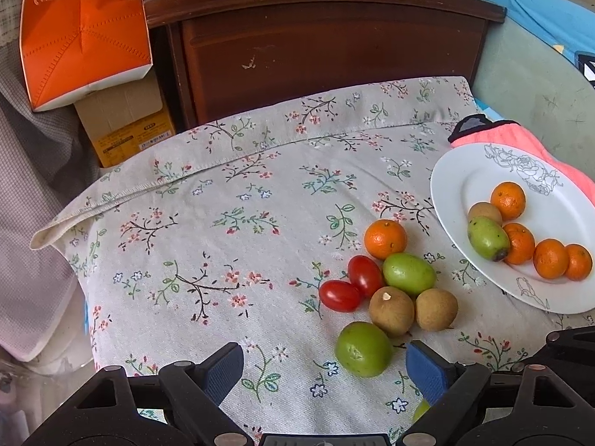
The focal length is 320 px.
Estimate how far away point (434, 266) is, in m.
0.23
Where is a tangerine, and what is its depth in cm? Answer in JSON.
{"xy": [552, 260], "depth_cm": 20.3}
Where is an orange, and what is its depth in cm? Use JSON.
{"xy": [386, 237], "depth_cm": 21.6}
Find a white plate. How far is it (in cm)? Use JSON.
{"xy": [468, 172], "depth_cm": 28.5}
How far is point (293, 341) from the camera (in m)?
0.20
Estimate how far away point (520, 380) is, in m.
0.08
